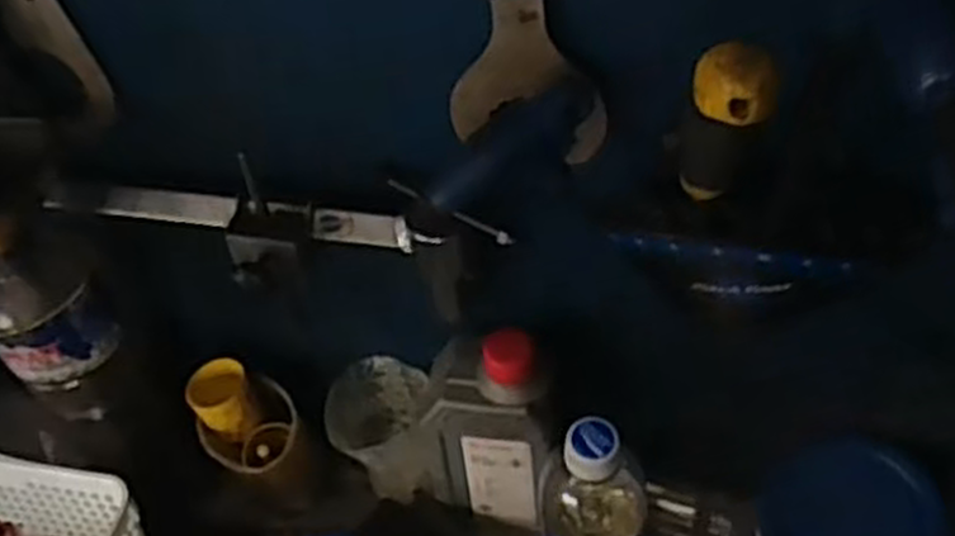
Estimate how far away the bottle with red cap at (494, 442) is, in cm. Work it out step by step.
Endpoints: (507, 329), (507, 525)
Real size ≈ 12.2 cm
Size in pixels = 525 - 329 = 196 px
Focal length ≈ 1010 px
Depth = focal length × real size / size in pixels = 1010 × 12.2 / 196 = 62.9 cm
